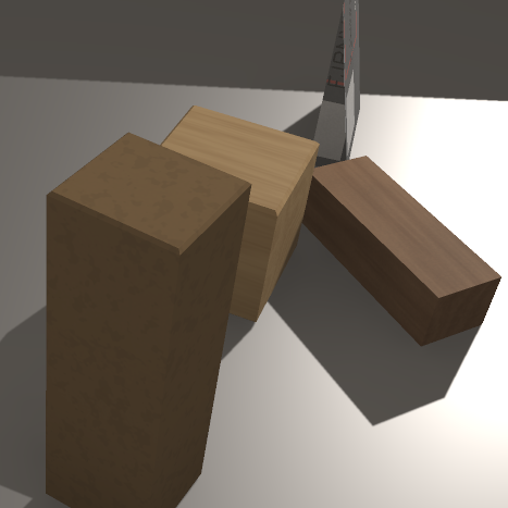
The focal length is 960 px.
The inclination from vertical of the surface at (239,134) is 90 deg.
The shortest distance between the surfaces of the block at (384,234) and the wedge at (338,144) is 1.9 cm.
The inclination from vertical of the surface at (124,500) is 0 deg.
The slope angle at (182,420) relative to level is 90 deg.
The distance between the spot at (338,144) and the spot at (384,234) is 6.8 cm.
